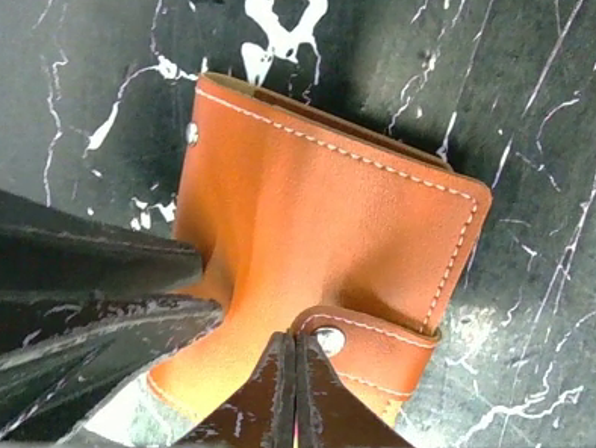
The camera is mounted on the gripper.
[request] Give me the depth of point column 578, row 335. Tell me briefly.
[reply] The camera sees point column 578, row 335 at a depth of 6.1 inches.
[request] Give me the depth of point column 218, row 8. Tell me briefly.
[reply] The camera sees point column 218, row 8 at a depth of 6.3 inches.
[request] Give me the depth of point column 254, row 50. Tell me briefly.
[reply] The camera sees point column 254, row 50 at a depth of 6.3 inches.
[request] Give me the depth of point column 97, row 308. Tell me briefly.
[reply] The camera sees point column 97, row 308 at a depth of 5.2 inches.
